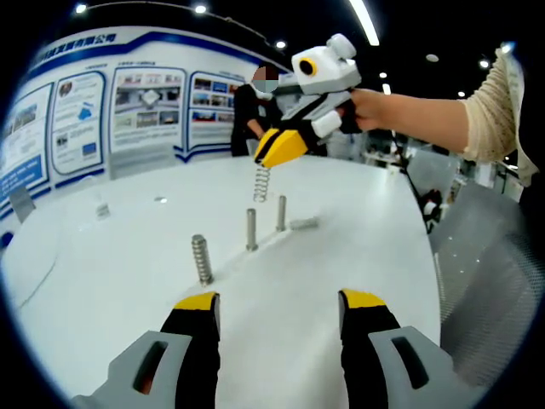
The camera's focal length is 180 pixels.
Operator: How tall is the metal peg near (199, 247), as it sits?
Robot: 0.058 m
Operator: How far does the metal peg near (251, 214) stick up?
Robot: 0.058 m
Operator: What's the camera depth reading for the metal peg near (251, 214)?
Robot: 0.223 m
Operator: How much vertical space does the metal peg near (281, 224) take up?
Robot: 0.055 m
